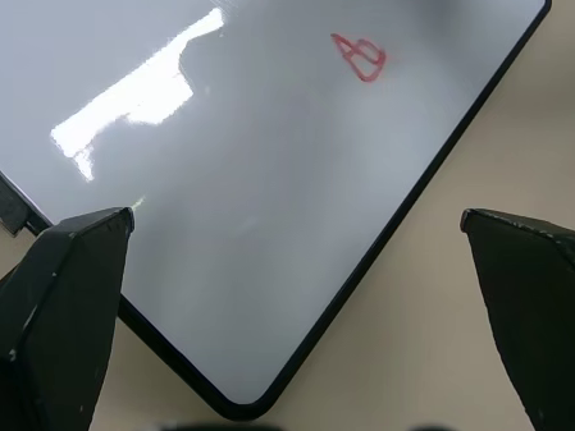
<question>Compared with the surface at (202,330), is the surface at (24,269) farther from the camera?</question>
<answer>no</answer>
<question>is the surface at (112,24) more distant from the lens than the surface at (342,274)</question>
<answer>no</answer>
<question>Which object lies further away from the lens, the surface at (397,151) or the surface at (140,41)?</question>
<answer>the surface at (397,151)</answer>
<question>What's the spatial distance between the surface at (112,24) and the surface at (389,92)? Give it in inches.</question>
<answer>4.1 inches</answer>
<question>is the surface at (389,92) closer than 3.4 inches to the camera</question>
<answer>no</answer>
